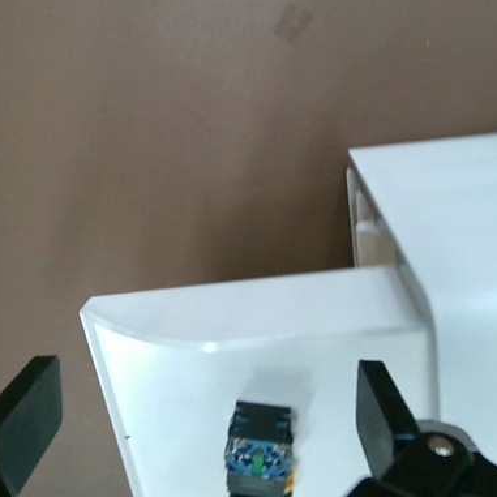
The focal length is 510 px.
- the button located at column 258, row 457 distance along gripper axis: 99 millimetres.
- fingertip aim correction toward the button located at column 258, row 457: 19 millimetres to the right, 101 millimetres down.
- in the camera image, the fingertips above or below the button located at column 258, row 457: Above.
